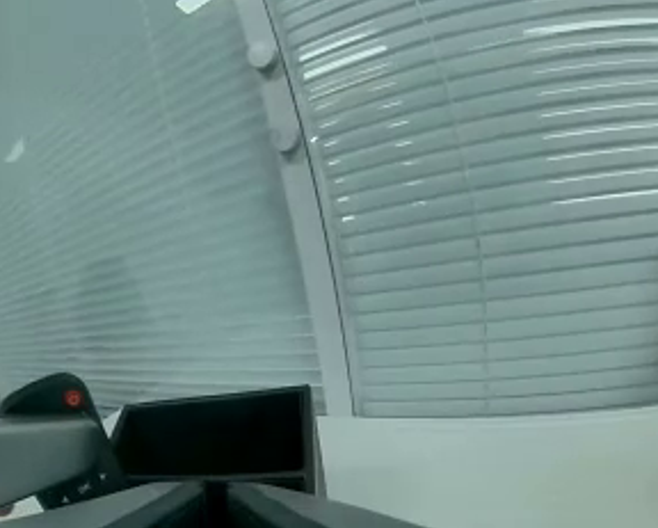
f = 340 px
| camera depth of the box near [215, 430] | 20.2 cm. |
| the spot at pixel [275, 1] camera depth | 38.1 cm. |
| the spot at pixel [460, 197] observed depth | 37.2 cm. |
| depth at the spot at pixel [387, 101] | 37.6 cm. |
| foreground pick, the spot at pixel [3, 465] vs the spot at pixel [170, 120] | The spot at pixel [3, 465]. |
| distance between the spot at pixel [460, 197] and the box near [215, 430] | 32.3 cm. |
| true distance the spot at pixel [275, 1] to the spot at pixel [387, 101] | 18.6 cm. |
